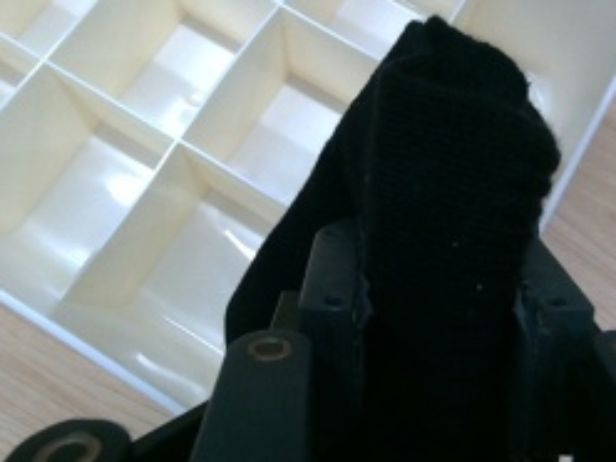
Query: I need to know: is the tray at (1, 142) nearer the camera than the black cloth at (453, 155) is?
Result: no
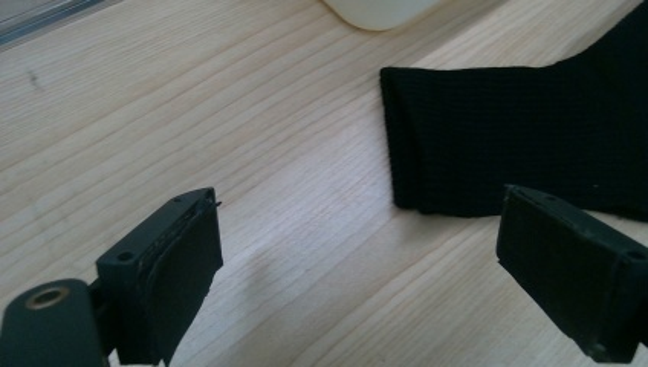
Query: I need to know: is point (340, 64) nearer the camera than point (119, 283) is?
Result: no
